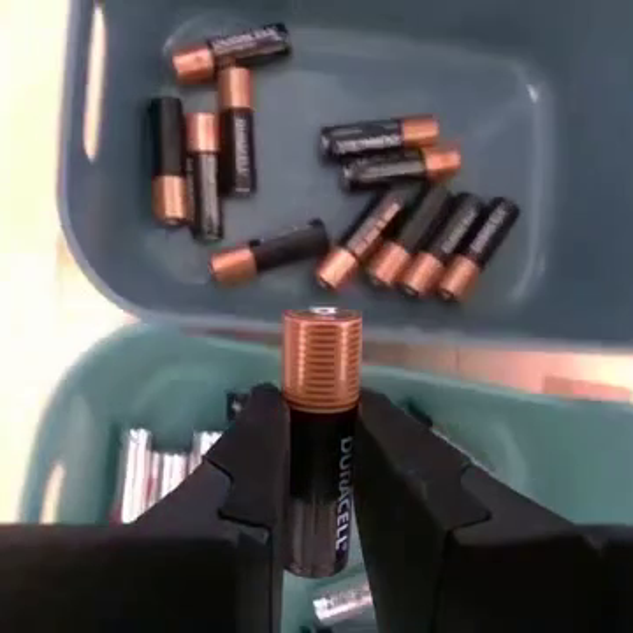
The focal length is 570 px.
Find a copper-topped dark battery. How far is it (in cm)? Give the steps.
Location: (320, 327)
Edge pixels: (321, 308), (321, 577)
Apparent span = 577 - 308 = 269 px
Physical span ≈ 4.7 cm
Distance from the camera = focal length × physical span / apparent span = 570 × 4.7 / 269 = 10.0 cm
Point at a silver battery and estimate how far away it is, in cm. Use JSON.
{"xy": [132, 480], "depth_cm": 22.0}
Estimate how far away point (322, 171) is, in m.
0.238
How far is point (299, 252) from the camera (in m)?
0.227
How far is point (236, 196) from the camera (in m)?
0.230
